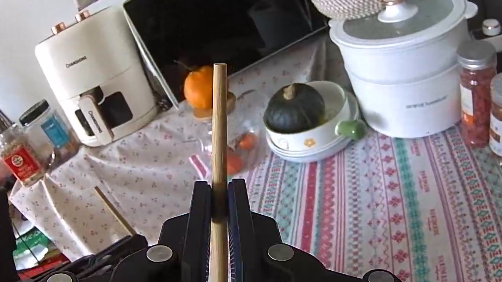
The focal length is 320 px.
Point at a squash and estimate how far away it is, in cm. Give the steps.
Location: (296, 108)
Endpoints: (263, 116), (323, 100)
Apparent size = √((323 - 263)² + (116 - 100)²) = 62 px
Real size ≈ 10.6 cm
Distance from the camera = focal length · real size / apparent size = 320 · 10.6 / 62 = 54.7 cm
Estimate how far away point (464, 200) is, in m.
0.313
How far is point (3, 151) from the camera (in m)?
0.684
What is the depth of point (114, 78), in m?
0.703
